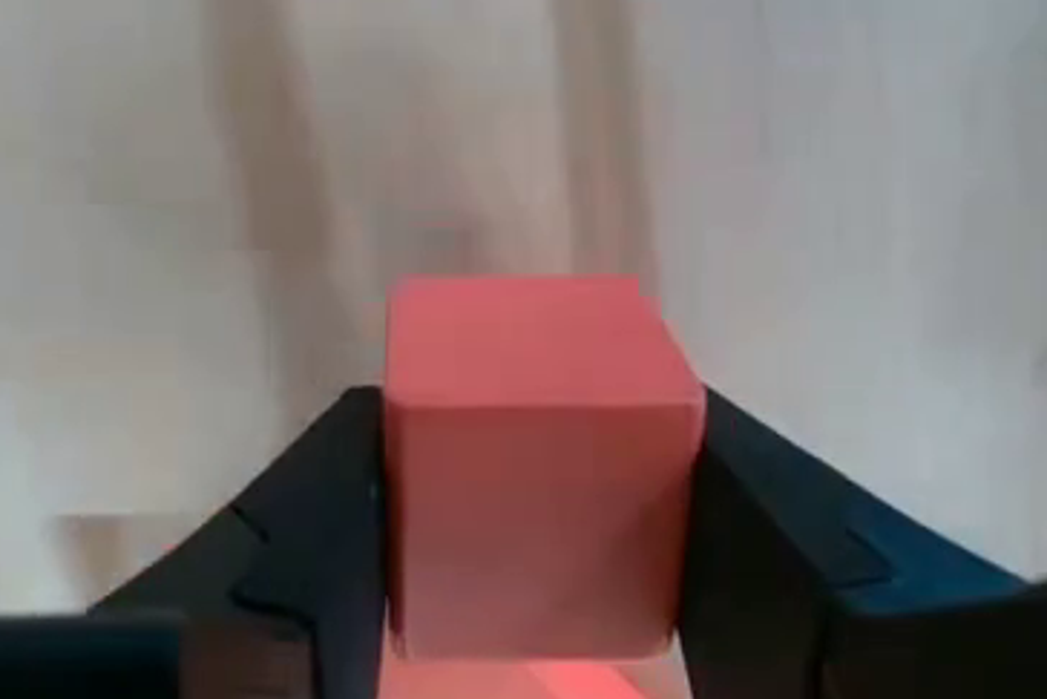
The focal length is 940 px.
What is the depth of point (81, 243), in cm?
13.5
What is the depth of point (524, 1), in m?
0.115
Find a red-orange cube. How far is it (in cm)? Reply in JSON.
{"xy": [539, 392], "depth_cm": 8.2}
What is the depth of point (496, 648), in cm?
9.2
